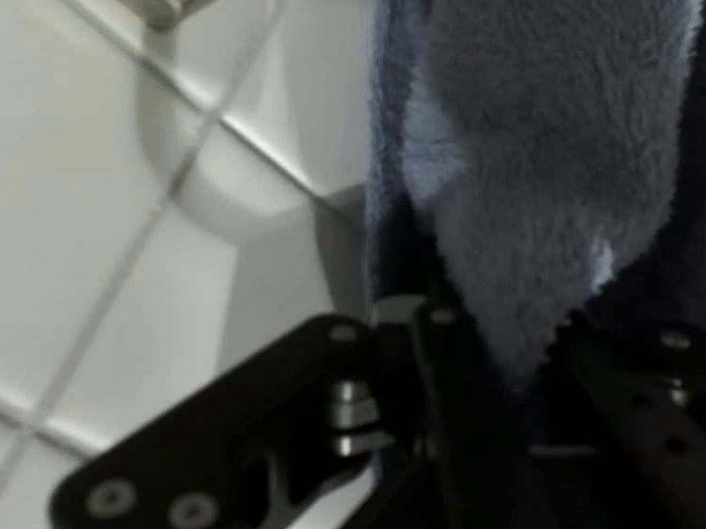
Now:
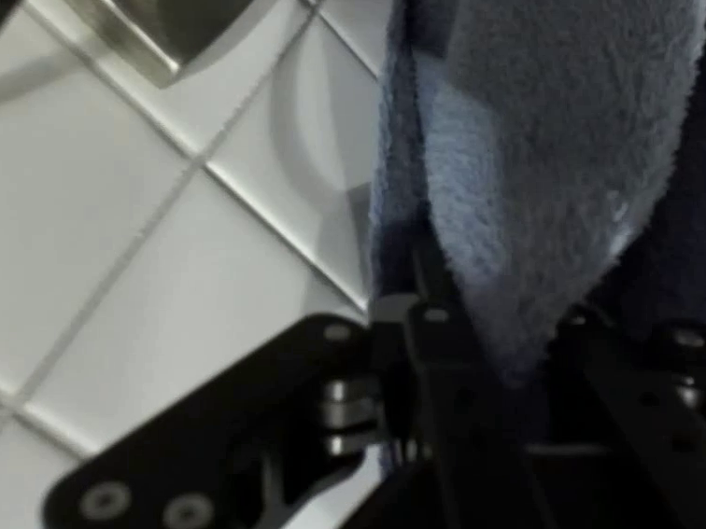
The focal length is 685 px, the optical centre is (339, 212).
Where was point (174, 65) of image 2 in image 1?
[177, 3]
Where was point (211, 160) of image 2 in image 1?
[227, 113]
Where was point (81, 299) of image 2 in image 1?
[98, 289]
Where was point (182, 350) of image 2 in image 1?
[217, 335]
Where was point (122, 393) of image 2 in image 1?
[156, 392]
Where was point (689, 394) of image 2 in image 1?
on the gripper
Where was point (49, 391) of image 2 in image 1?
[72, 401]
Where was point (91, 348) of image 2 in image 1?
[116, 345]
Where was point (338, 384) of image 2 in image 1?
on the gripper
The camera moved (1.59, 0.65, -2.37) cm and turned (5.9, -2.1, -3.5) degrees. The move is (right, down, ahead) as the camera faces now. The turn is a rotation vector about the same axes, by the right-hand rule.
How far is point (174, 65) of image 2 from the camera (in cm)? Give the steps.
Same point in image 1: (177, 3)
Lens distortion: small
Without the rotation = (177, 3) rotated by (-5.9, 2.1, 3.5) degrees = (218, 71)
Parallax in x = 218 - 174 = 44 px
Pixels from centre = 218 - 339 = -121 px
Depth = (focal length * move right - pixels from centre * move ahead) / parallax = (685 * 1.59 - (-121) * (-2.37)) / 44 = (1089.15 - 286.77) / 44 = 802.38 / 44 = 18.2 cm
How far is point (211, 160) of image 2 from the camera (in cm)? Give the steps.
Same point in image 1: (227, 113)
Lens distortion: small
Without the rotation = (227, 113) rotated by (-5.9, 2.1, 3.5) degrees = (258, 179)
Parallax in x = 258 - 211 = 47 px
Pixels from centre = 258 - 339 = -81 px
Depth = (focal length * move right - pixels from centre * move ahead) / parallax = (685 * 1.59 - (-81) * (-2.37)) / 47 = (1089.15 - 191.97) / 47 = 897.18 / 47 = 19.1 cm
